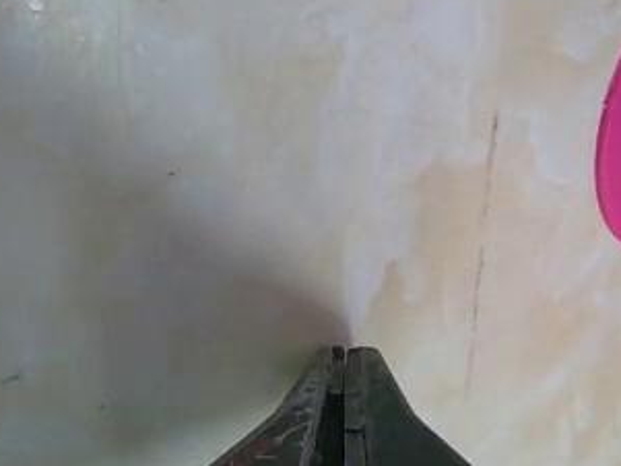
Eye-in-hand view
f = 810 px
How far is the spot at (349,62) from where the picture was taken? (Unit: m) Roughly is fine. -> 0.13 m.
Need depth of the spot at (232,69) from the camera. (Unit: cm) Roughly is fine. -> 12 cm.
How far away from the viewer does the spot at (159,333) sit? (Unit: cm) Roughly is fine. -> 13 cm.
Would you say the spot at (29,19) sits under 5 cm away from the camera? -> No.
